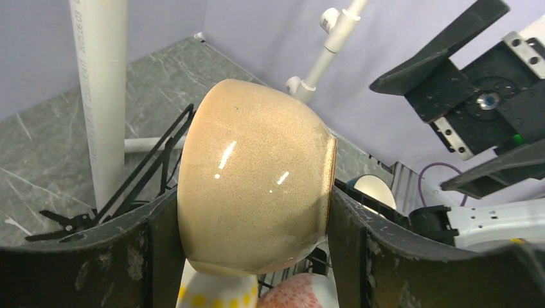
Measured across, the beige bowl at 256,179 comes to three inches.
